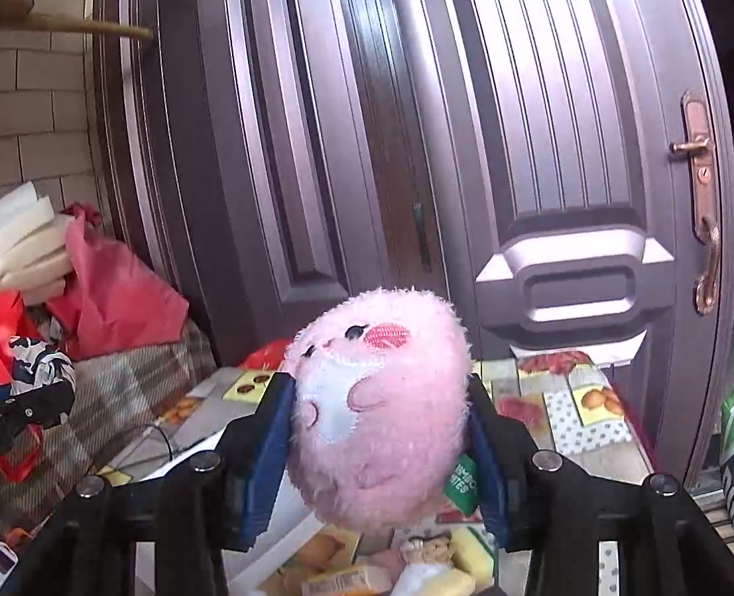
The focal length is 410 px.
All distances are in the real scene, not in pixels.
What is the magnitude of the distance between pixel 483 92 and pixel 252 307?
0.87 metres

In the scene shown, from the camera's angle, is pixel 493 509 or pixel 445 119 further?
pixel 445 119

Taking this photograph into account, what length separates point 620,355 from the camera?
909mm

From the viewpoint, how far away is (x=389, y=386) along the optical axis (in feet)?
0.32

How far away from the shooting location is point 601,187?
808 millimetres

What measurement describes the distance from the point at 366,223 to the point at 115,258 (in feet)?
1.99

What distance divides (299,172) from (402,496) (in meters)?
1.01

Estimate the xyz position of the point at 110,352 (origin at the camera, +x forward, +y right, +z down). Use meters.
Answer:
(0.773, -0.567, 0.127)

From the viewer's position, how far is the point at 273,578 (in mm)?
376

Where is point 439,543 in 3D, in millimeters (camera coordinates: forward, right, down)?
(332, 67, 233)

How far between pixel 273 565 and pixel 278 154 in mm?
939

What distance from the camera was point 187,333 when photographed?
3.021 feet

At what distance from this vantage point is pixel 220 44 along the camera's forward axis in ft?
3.13

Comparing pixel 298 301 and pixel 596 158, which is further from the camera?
pixel 298 301

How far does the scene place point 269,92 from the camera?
0.97m

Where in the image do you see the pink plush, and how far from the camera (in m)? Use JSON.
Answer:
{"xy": [381, 418], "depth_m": 0.094}

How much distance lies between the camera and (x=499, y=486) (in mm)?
72

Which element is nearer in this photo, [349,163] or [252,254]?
[349,163]
